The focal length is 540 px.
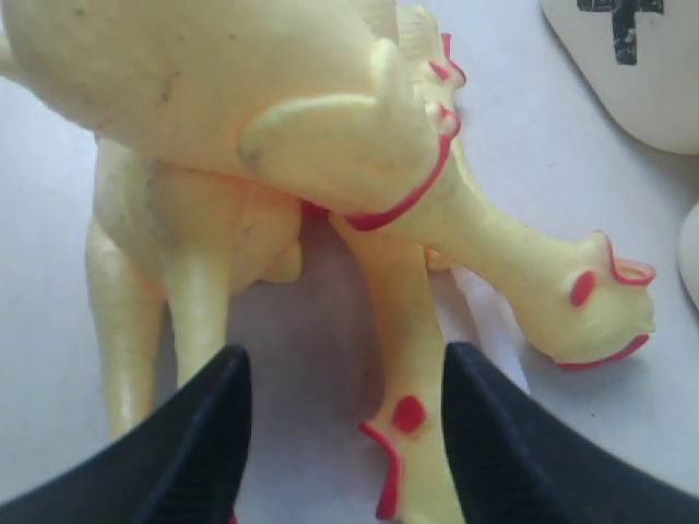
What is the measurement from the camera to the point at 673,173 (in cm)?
30.6

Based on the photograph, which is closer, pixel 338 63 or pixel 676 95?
pixel 338 63

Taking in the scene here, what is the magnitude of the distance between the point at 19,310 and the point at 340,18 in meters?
0.194

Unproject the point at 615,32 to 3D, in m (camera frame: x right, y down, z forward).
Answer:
(0.140, -0.109, 0.285)

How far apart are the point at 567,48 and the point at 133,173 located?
0.270 meters

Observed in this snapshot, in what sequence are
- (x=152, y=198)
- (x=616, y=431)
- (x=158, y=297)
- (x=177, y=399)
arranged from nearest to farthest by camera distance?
(x=177, y=399) → (x=152, y=198) → (x=158, y=297) → (x=616, y=431)

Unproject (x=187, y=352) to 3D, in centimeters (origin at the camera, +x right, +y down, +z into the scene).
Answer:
(-4.5, 3.2, 15.2)

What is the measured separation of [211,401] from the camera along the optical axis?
91mm

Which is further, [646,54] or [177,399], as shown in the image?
[646,54]

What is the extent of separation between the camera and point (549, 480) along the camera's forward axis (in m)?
0.067

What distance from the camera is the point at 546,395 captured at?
0.249m

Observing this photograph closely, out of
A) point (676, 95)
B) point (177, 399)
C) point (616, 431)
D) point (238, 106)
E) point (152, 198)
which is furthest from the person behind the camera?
point (676, 95)

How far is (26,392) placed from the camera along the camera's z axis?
224 mm

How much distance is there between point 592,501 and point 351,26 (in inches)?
4.44

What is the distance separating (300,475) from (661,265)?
20.9cm

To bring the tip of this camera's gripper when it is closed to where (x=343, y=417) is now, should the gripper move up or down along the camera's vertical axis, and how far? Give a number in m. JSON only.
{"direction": "down", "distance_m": 0.045}

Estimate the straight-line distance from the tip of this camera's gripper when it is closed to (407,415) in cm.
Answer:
9.0

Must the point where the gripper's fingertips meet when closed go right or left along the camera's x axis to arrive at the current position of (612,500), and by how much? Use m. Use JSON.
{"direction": "right", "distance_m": 0.030}

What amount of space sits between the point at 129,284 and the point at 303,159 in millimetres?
85

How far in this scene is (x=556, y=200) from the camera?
0.950ft

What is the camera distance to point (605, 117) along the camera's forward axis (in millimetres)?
315

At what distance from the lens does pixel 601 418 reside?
24.9cm

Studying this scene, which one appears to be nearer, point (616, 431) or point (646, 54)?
point (616, 431)

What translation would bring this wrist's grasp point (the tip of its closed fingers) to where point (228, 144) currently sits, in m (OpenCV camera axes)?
(-0.029, -0.055, 0.014)

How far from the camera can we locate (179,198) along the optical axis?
0.160 metres

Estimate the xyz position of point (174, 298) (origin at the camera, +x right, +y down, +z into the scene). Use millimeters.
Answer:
(-51, 17, 159)

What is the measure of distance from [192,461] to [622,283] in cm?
19.4
